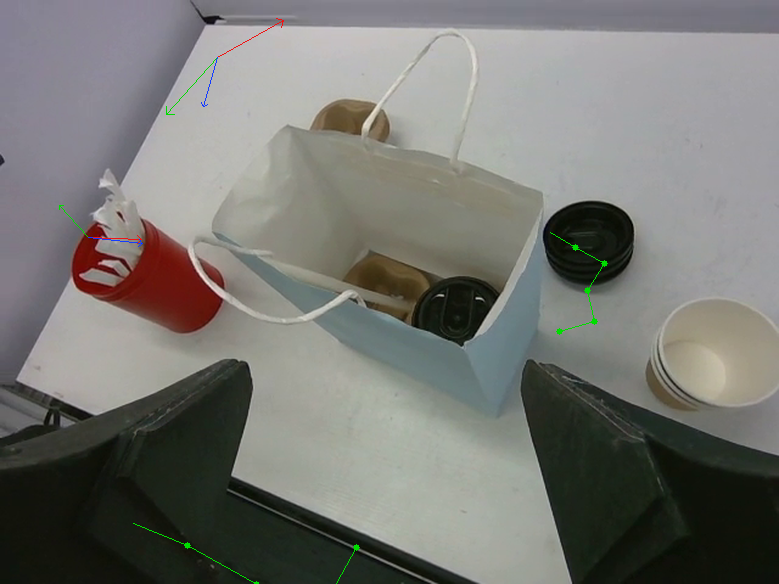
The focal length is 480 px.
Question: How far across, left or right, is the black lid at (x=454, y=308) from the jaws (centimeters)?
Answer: Right 6.4 centimetres.

